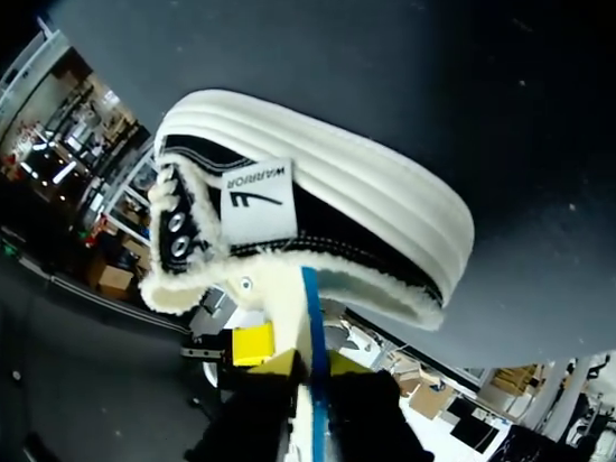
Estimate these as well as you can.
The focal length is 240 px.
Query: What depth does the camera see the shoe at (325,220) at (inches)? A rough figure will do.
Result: 4 in.
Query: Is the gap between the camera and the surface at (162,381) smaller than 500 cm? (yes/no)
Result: Yes.
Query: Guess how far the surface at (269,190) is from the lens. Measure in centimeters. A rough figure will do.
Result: 10 cm.
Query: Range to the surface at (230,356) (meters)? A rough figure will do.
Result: 0.19 m.
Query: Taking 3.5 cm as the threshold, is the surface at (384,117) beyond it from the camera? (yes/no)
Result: Yes.
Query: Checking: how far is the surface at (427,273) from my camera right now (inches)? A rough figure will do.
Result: 3 in.
